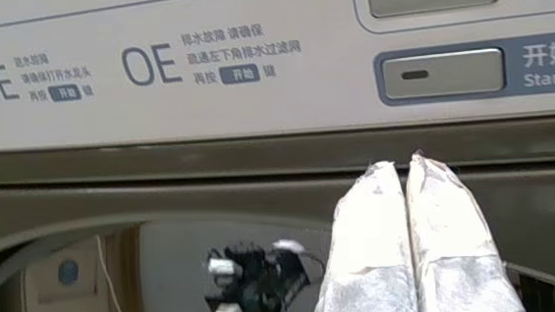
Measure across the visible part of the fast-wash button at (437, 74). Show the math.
Real size ≈ 3.0 cm
Opposite edges: (383, 79), (503, 69)
Apparent size = sqrt((503 - 383)^2 + (79 - 69)^2) = 120 px
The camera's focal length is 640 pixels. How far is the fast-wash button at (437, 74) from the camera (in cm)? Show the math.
Distance from the camera = focal length * real size / apparent size = 640 * 3.0 / 120 = 16.0 cm
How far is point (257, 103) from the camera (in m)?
0.179
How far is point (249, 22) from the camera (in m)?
0.165
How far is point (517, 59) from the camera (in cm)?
15.4
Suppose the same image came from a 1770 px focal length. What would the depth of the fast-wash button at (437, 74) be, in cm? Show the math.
Distance from the camera = focal length * real size / apparent size = 1770 * 3.0 / 120 = 44.2 cm
